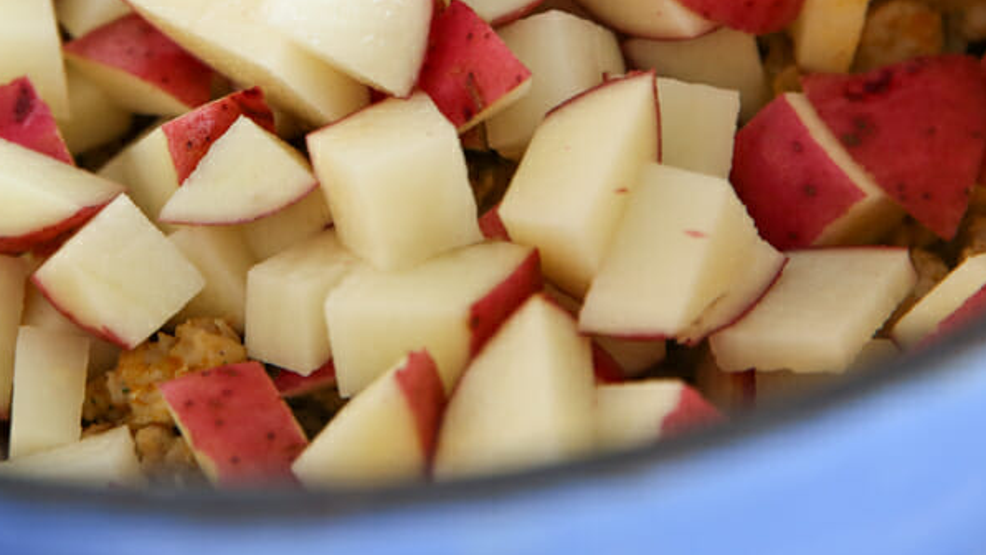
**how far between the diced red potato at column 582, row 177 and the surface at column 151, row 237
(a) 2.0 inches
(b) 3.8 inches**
a

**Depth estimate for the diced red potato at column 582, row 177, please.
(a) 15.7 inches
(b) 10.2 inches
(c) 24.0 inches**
b

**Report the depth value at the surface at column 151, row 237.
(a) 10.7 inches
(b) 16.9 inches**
a

